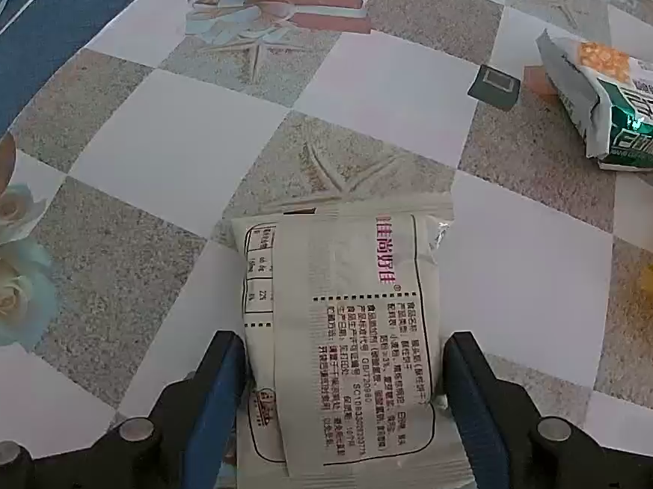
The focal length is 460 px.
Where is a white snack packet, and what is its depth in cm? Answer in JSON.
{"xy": [339, 292], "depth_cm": 11.7}
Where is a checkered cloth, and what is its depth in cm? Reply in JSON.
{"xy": [86, 269], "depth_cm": 13.5}
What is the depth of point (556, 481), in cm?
6.1
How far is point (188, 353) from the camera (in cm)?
12.5
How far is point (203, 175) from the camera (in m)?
0.155
